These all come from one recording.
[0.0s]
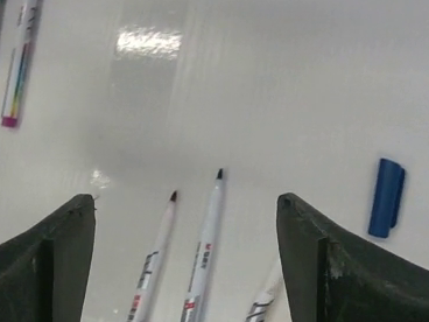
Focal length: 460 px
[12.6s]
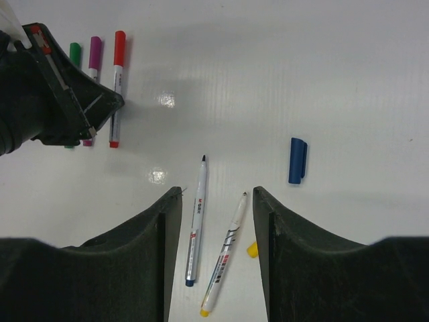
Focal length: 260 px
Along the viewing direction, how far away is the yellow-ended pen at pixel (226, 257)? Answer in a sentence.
The picture puts the yellow-ended pen at pixel (226, 257) at a depth of 255 millimetres.
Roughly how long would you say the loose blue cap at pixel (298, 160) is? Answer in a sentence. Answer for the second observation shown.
Along its longest axis, the loose blue cap at pixel (298, 160) measures 41 millimetres.
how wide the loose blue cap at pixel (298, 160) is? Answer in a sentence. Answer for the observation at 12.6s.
From the image, the width of the loose blue cap at pixel (298, 160) is estimated at 15 millimetres.
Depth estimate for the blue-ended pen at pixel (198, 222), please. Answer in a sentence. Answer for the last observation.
The camera is separated from the blue-ended pen at pixel (198, 222) by 269 millimetres.
